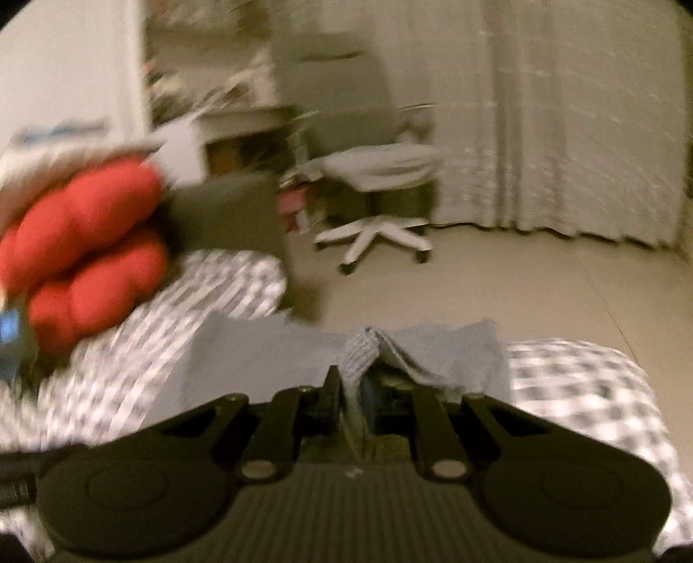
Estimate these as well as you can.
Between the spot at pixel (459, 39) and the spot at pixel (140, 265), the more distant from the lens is the spot at pixel (459, 39).
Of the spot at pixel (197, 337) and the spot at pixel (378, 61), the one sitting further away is the spot at pixel (378, 61).
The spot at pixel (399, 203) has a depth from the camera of 64.3 inches.
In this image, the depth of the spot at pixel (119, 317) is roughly 15.6 inches.
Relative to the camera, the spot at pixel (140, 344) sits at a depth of 14.6 inches.
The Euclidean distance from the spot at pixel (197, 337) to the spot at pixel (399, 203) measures 58.1 inches.
